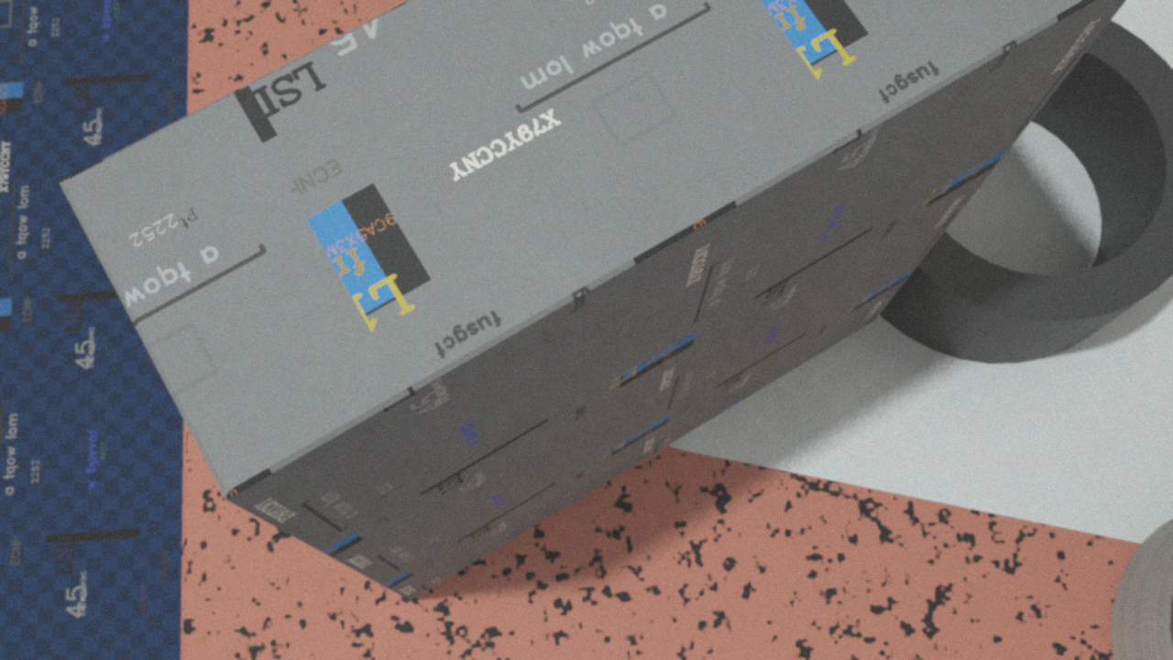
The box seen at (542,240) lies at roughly 0.193 metres from the camera.
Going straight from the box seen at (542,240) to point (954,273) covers 0.201 metres.
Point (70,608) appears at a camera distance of 1.301 metres.
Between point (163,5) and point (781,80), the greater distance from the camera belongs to point (163,5).
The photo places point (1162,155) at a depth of 0.372 metres.
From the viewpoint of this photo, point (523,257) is 0.192 metres away.
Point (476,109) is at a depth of 0.199 metres.
